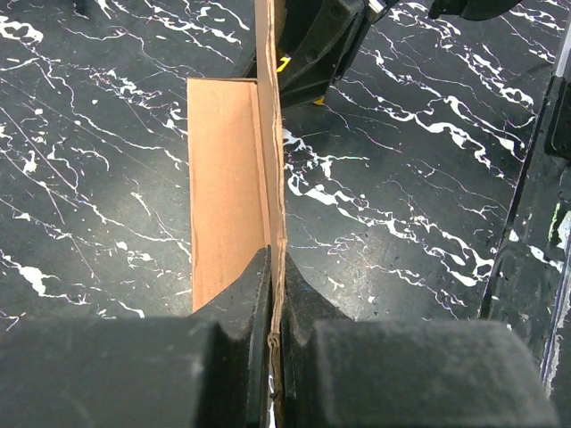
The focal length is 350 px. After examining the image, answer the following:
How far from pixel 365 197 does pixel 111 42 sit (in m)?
0.304

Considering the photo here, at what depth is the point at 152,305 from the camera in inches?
10.98

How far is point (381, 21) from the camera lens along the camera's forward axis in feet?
1.412

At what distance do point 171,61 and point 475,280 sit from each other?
14.71 inches

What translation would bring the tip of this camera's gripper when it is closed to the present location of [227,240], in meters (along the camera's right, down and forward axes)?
(-0.021, -0.008, 0.011)

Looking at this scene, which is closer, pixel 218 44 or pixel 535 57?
pixel 218 44

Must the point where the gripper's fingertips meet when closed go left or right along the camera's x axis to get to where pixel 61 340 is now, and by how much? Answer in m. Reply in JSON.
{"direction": "left", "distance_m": 0.019}

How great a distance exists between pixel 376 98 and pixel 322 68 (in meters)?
0.140

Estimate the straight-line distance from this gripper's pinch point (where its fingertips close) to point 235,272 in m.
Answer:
0.020

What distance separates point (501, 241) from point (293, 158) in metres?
0.229

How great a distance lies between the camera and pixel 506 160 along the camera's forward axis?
0.388 metres

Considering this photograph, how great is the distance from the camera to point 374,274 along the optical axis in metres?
0.318

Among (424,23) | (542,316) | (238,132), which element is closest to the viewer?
(238,132)

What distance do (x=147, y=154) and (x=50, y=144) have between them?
8.5 cm

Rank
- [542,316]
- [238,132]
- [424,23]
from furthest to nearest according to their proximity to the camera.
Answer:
[424,23]
[542,316]
[238,132]

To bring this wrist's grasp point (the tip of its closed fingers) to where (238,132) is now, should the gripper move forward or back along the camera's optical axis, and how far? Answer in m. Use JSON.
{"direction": "forward", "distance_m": 0.029}

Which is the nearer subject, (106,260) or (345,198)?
(106,260)

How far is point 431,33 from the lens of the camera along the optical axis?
438 millimetres

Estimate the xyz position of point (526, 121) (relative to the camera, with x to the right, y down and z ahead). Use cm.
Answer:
(29.6, -11.3, 41.3)

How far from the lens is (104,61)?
1.140ft

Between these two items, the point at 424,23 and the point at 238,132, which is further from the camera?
the point at 424,23

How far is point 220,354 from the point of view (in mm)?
42

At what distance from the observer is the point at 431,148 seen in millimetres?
376

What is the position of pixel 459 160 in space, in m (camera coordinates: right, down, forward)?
(0.196, -0.061, 0.377)

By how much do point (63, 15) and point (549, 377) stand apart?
0.584 m

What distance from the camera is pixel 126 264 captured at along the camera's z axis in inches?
11.26

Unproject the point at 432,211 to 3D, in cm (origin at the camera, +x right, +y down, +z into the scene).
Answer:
(15.4, -0.5, 35.0)
